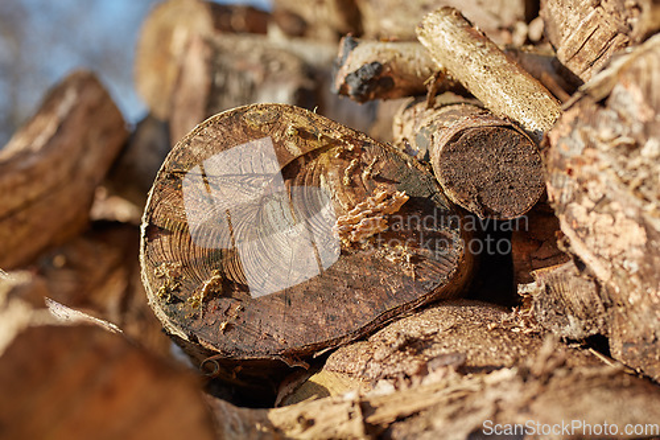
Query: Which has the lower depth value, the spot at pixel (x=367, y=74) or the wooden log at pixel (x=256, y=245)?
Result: That would be the wooden log at pixel (x=256, y=245).
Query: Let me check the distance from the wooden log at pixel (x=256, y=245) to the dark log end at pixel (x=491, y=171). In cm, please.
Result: It's about 18.9 centimeters.
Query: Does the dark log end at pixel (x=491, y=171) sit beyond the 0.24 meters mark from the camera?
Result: Yep.
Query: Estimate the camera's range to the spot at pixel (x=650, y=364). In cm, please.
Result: Its depth is about 43.2 centimeters.
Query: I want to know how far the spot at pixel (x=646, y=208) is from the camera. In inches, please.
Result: About 15.9 inches from the camera.
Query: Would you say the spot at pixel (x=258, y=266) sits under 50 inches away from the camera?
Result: Yep.
